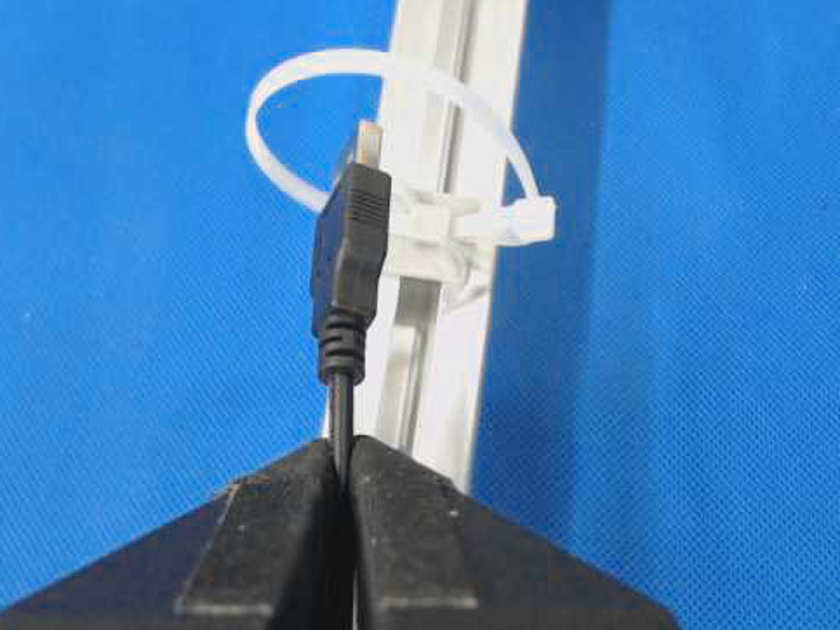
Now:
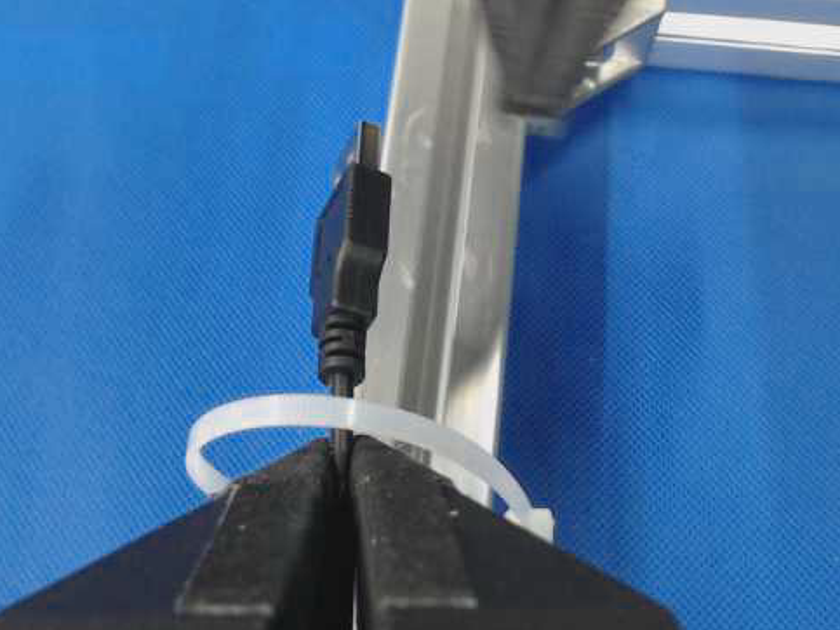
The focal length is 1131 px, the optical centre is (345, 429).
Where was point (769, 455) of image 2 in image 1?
[748, 202]
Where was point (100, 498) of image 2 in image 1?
[157, 231]
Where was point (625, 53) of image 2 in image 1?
out of view
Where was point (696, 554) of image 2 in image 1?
[680, 281]
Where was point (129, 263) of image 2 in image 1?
[182, 41]
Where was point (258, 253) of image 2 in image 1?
[297, 33]
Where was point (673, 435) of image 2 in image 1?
[664, 185]
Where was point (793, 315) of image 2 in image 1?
[774, 89]
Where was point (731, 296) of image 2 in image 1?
[719, 72]
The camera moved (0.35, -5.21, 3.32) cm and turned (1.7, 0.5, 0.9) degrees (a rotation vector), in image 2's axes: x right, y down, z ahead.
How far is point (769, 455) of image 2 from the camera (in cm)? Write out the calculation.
In image 1: (748, 202)
Lens distortion: small
Without the rotation = (748, 202) rotated by (-1.7, -0.5, -0.9) degrees = (731, 231)
Shift in y = 231 - 455 = -224 px
Pixels from centre = 231 - 429 = -198 px
Depth = (focal length * move down - pixels from centre * move ahead) / shift = (1131 * (-5.21) - (-198) * 3.32) / (-224) = (-5892.51 - (-657.36)) / (-224) = -5235.15 / (-224) = 23.4 cm
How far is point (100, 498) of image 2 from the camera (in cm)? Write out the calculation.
In image 1: (157, 231)
Lens distortion: small
Without the rotation = (157, 231) rotated by (-1.7, -0.5, -0.9) degrees = (145, 268)
Shift in y = 268 - 498 = -230 px
Pixels from centre = 268 - 429 = -161 px
Depth = (focal length * move down - pixels from centre * move ahead) / shift = (1131 * (-5.21) - (-161) * 3.32) / (-230) = (-5892.51 - (-534.52)) / (-230) = -5357.99 / (-230) = 23.3 cm
